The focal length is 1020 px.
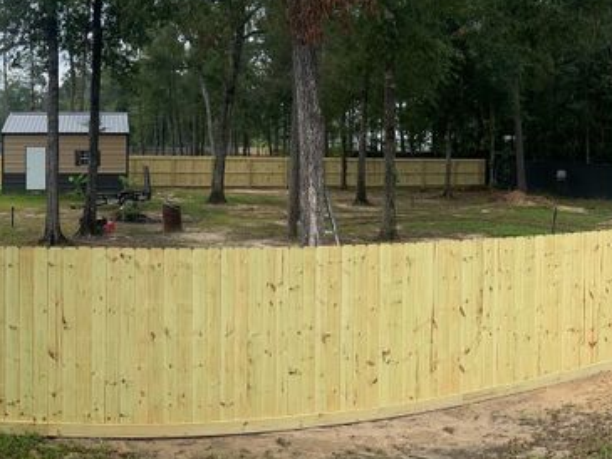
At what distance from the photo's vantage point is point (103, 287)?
25.8 feet

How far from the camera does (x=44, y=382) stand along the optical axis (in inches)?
308

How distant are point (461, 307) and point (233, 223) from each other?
20.2 metres

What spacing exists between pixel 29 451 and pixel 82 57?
1875 cm

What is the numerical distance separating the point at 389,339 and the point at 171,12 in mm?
13980

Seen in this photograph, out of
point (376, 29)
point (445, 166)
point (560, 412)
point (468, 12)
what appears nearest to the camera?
point (560, 412)

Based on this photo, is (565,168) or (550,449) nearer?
(550,449)

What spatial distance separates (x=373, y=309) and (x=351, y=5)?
8234mm

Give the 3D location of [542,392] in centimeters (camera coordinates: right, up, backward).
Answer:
(214, -156, -1055)

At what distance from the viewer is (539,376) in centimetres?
1074

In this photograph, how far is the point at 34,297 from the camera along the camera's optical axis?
7.73 metres

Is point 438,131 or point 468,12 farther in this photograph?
point 438,131

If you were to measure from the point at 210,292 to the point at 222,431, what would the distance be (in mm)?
1121

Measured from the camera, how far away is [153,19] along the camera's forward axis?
22.5 meters

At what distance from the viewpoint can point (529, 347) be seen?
1061cm

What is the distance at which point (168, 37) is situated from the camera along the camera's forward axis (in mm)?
47730

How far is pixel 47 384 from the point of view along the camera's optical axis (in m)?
7.83

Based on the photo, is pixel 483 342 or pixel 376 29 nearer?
pixel 483 342

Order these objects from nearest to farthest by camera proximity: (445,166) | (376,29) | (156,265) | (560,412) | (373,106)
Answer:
(156,265)
(560,412)
(376,29)
(373,106)
(445,166)

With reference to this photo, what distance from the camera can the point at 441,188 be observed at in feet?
169

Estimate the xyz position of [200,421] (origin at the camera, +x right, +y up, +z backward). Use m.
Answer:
(-0.85, -1.54, -8.19)

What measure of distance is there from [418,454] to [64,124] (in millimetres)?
33568

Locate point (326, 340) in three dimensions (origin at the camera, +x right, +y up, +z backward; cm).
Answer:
(13, -93, -883)
